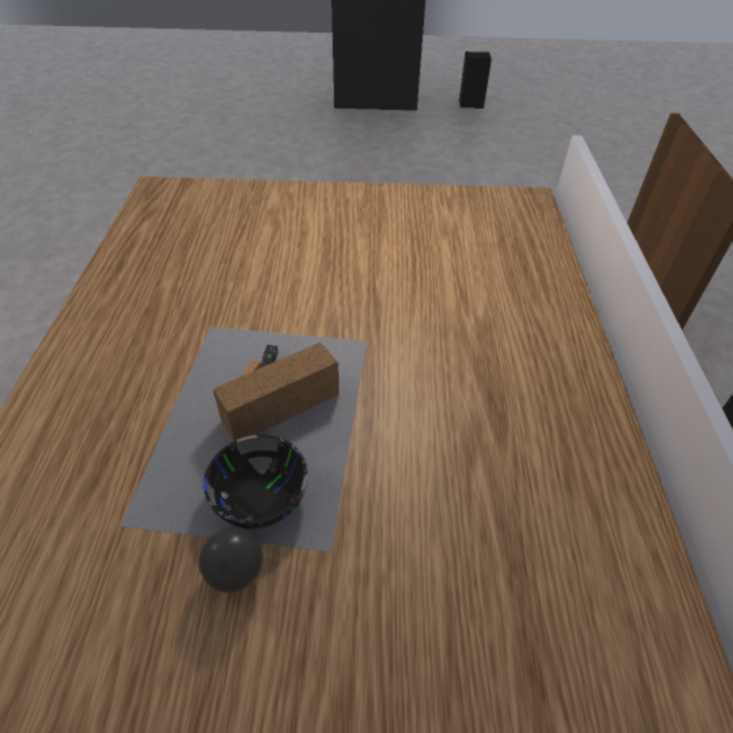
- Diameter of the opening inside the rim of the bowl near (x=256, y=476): 11.3 cm
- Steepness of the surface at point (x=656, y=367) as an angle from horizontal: 90 deg
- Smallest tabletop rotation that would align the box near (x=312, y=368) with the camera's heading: 56 deg
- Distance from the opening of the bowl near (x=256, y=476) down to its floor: 3.9 cm
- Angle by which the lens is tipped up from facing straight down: 43 deg
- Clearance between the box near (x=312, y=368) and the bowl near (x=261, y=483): 2.5 cm
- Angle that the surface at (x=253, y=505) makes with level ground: 0 deg
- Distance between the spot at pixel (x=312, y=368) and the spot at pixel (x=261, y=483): 16.1 cm
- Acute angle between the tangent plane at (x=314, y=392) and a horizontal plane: 90 deg
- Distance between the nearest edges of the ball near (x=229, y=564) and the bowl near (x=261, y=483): 0.5 cm
